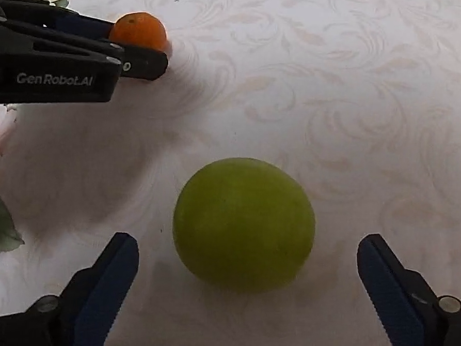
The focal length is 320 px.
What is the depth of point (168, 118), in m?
0.175
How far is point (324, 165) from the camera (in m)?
0.155
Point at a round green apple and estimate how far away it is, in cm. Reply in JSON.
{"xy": [244, 224], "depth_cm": 9.5}
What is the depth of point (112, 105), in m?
0.183
